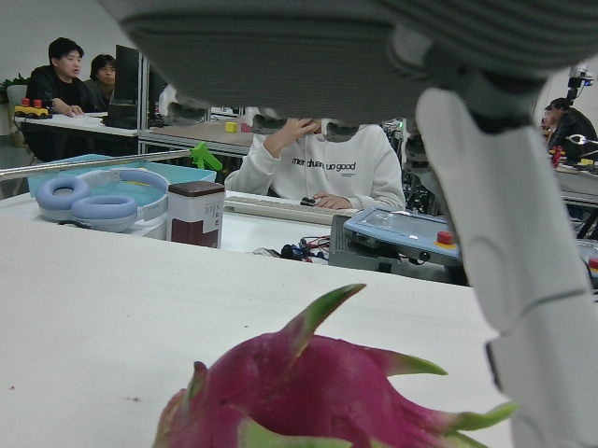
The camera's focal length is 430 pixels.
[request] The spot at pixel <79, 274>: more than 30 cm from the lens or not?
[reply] yes
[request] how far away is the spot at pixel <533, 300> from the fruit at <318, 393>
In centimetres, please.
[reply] approx 15.0 cm
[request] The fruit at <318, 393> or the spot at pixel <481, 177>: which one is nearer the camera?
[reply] It's the spot at pixel <481, 177>.
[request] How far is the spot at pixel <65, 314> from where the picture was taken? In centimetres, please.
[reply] The spot at pixel <65, 314> sits about 40.8 cm away.
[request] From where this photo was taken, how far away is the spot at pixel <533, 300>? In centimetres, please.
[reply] That's 6.7 cm.
